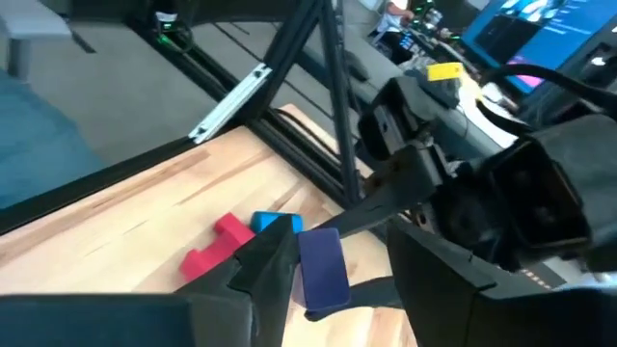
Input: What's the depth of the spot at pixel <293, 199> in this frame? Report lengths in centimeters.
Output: 46.8 cm
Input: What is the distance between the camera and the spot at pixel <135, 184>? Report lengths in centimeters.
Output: 33.9 cm
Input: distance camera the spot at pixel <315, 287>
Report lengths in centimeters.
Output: 9.7 cm
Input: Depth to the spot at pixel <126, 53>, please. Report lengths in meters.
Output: 1.848 m
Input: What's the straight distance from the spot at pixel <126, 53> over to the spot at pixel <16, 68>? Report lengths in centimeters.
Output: 131.4 cm
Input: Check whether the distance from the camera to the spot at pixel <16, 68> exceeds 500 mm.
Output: yep
